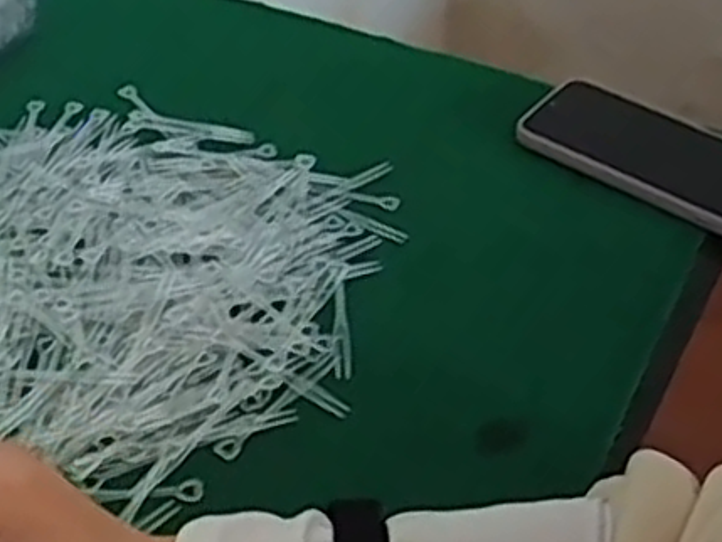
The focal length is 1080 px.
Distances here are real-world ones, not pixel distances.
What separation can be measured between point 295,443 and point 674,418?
1.080m

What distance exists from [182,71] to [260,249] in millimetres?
201

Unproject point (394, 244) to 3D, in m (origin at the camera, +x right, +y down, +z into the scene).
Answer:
(0.020, -0.015, 0.636)

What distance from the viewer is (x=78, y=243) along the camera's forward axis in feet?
2.062

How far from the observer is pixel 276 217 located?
643mm

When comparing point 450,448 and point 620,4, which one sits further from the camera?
point 620,4

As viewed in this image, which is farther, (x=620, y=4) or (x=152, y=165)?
(x=620, y=4)

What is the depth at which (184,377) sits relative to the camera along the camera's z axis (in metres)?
0.553

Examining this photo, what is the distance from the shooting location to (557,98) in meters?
0.695

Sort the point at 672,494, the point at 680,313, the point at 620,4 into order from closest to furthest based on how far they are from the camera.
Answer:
the point at 672,494, the point at 680,313, the point at 620,4

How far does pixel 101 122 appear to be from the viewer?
72.3 centimetres

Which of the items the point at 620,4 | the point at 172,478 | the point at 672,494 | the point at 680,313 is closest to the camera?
the point at 672,494

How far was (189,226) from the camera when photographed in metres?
0.634

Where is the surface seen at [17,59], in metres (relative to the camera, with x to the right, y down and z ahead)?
(-0.240, -0.147, 0.770)

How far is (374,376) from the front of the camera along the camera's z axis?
561mm

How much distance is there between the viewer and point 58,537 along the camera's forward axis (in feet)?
1.258

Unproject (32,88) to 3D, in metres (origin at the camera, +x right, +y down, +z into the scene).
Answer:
(-0.224, -0.124, 0.752)

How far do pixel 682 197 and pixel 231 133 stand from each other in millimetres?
285

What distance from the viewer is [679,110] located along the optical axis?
5.483ft

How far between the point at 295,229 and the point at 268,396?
12.7cm

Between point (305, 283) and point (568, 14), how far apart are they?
1.111 meters

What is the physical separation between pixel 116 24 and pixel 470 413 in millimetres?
409

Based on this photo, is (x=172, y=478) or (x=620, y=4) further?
(x=620, y=4)
